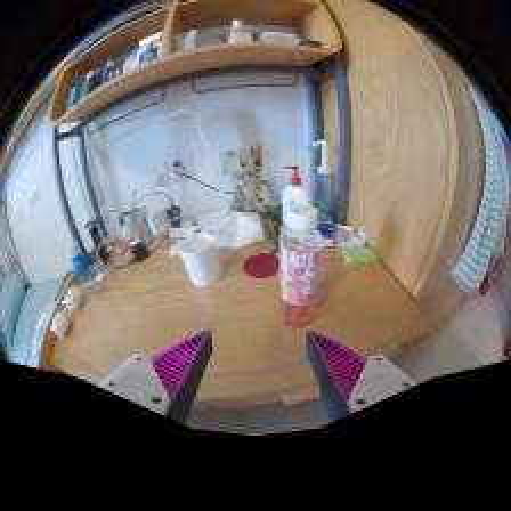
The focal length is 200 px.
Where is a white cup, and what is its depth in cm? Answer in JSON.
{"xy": [201, 261], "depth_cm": 37.5}
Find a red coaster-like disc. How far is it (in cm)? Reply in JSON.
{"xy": [261, 268], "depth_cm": 44.8}
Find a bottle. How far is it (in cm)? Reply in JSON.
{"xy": [297, 242], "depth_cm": 22.7}
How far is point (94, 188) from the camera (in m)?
0.54
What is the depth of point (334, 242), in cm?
48.4
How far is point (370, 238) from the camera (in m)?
0.46
